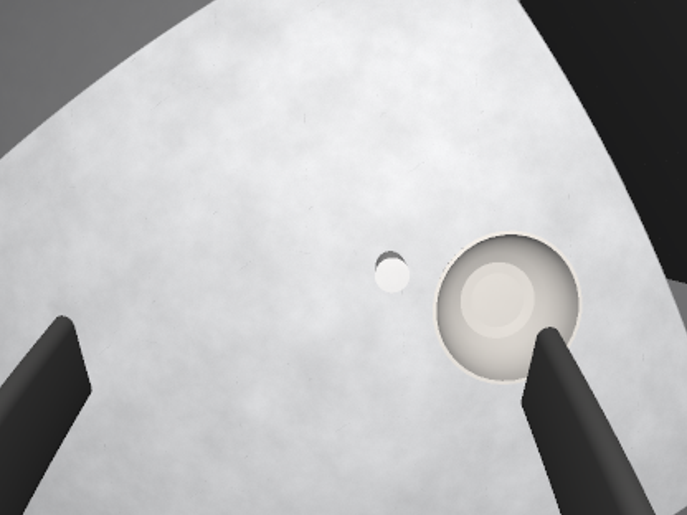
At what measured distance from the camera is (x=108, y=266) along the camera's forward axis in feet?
1.537

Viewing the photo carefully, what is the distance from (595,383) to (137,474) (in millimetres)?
446

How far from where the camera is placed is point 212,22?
44.5cm

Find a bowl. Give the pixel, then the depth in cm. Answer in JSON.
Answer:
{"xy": [504, 304], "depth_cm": 44.3}

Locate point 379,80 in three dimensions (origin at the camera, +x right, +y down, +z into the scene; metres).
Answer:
(0.030, -0.149, 0.440)

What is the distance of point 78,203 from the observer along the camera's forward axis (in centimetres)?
46.6

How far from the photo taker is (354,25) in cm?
43.7

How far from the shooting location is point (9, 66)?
3.766 ft

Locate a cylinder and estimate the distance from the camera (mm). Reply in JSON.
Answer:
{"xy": [392, 273], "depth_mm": 378}

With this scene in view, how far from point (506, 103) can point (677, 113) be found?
49.2 centimetres

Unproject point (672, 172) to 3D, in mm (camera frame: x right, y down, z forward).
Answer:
(581, -151, 829)

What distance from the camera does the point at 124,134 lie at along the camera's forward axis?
0.458 meters

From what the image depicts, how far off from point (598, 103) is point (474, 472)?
0.815 m

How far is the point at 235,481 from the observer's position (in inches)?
18.75

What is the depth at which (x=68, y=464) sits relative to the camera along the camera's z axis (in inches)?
19.27
